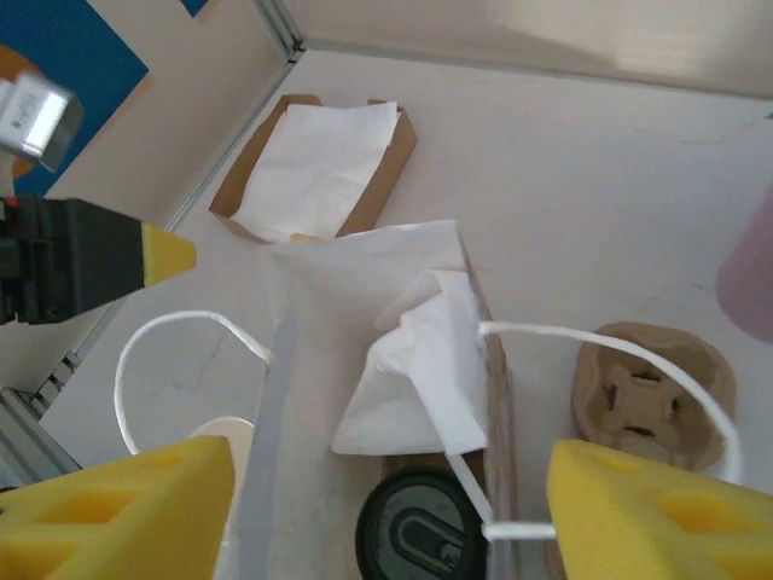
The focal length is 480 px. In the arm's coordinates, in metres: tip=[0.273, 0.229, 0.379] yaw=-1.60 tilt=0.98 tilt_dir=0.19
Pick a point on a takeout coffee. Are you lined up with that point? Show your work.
Takeout coffee: at (422, 534)
Going straight down, the gripper lands at: (519, 519)
Offset right in the picture ≈ -0.051 m
Offset up in the picture ≈ -0.012 m
Picture right, in the arm's axes = (cos(yaw), sin(yaw)) = (cos(-1.60), sin(-1.60)) = (-0.029, -1.000)
Picture up, in the arm's axes = (-sin(yaw), cos(yaw)) = (1.000, -0.029)
Move = offset right · picture right + offset up · picture up = -0.051 · (-0.029, -1.000) + (-0.012) · (1.000, -0.029) = (-0.011, 0.051) m
Goal = tip + move = (0.273, 0.229) + (-0.011, 0.051) = (0.262, 0.280) m
Distance to move = √((-0.011)² + 0.051²) = 0.052 m
Lined up (within 0.02 m)? 0.052 ≥ 0.02, so no
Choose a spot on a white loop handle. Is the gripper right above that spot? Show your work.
White loop handle: at (606, 340)
Going straight down, the gripper lands at: (519, 519)
Offset right in the picture ≈ 0.084 m
Offset up in the picture ≈ 0.122 m
Picture right, in the arm's axes = (cos(yaw), sin(yaw)) = (cos(-1.60), sin(-1.60)) = (-0.029, -1.000)
Picture up, in the arm's axes = (-sin(yaw), cos(yaw)) = (1.000, -0.029)
Move = offset right · picture right + offset up · picture up = 0.084 · (-0.029, -1.000) + 0.122 · (1.000, -0.029) = (0.120, -0.088) m
Goal = tip + move = (0.273, 0.229) + (0.120, -0.088) = (0.393, 0.141) m
Distance to move = √(0.120² + (-0.088)²) = 0.149 m
Lined up (within 0.02 m)? 0.149 ≥ 0.02, so no
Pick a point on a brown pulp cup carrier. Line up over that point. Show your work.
Brown pulp cup carrier: at (646, 392)
Going straight down, the gripper lands at: (519, 519)
Offset right in the picture ≈ 0.114 m
Offset up in the picture ≈ 0.094 m
Picture right, in the arm's axes = (cos(yaw), sin(yaw)) = (cos(-1.60), sin(-1.60)) = (-0.029, -1.000)
Picture up, in the arm's axes = (-sin(yaw), cos(yaw)) = (1.000, -0.029)
Move = offset right · picture right + offset up · picture up = 0.114 · (-0.029, -1.000) + 0.094 · (1.000, -0.029) = (0.091, -0.117) m
Goal = tip + move = (0.273, 0.229) + (0.091, -0.117) = (0.364, 0.112) m
Distance to move = √(0.091² + (-0.117)²) = 0.148 m
Lined up before the move (within 0.02 m)? 0.148 ≥ 0.02, so no
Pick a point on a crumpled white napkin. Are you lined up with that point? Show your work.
Crumpled white napkin: at (417, 369)
Going straight down, the gripper lands at: (519, 519)
Offset right in the picture ≈ -0.037 m
Offset up in the picture ≈ 0.076 m
Picture right, in the arm's axes = (cos(yaw), sin(yaw)) = (cos(-1.60), sin(-1.60)) = (-0.029, -1.000)
Picture up, in the arm's axes = (-sin(yaw), cos(yaw)) = (1.000, -0.029)
Move = offset right · picture right + offset up · picture up = -0.037 · (-0.029, -1.000) + 0.076 · (1.000, -0.029) = (0.077, 0.035) m
Goal = tip + move = (0.273, 0.229) + (0.077, 0.035) = (0.350, 0.264) m
Distance to move = √(0.077² + 0.035²) = 0.085 m
Lined up (within 0.02 m)? 0.085 ≥ 0.02, so no
